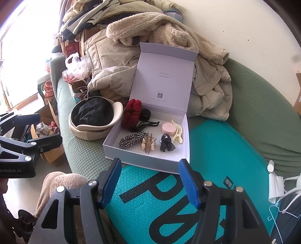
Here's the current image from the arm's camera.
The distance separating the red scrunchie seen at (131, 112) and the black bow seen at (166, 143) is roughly 0.153 metres.
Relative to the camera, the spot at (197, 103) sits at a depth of 0.471 metres.
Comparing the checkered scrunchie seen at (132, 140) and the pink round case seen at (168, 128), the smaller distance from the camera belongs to the checkered scrunchie.
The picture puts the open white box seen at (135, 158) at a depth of 0.282 metres.
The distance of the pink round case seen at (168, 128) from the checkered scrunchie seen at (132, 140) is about 0.134 metres.
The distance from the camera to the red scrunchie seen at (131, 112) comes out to 0.384 metres.
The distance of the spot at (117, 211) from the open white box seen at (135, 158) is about 0.144 metres.
